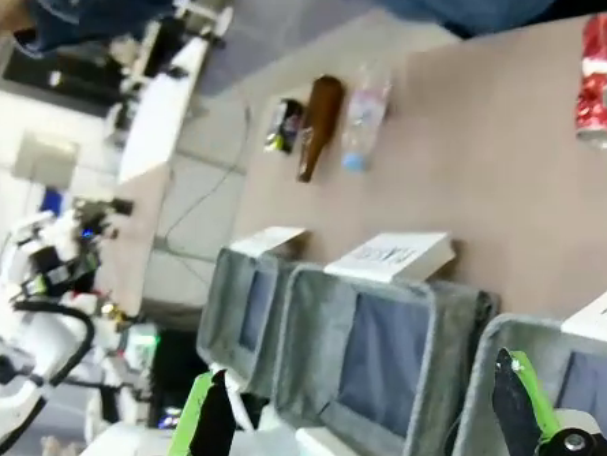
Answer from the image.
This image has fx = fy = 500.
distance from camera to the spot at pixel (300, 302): 66 centimetres.
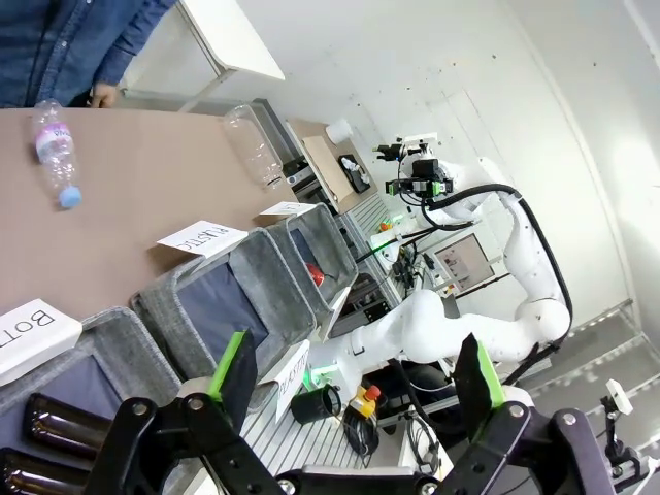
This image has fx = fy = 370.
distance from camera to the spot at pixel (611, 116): 212 centimetres.
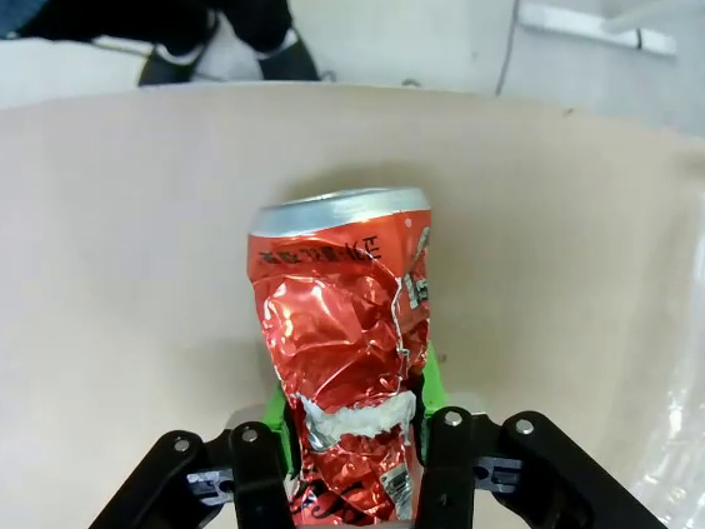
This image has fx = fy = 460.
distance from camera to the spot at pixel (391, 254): 12 centimetres.
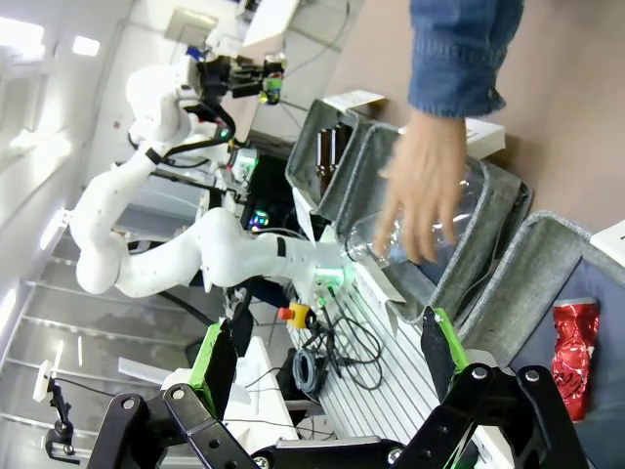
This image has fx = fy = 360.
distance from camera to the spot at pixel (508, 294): 32 centimetres.
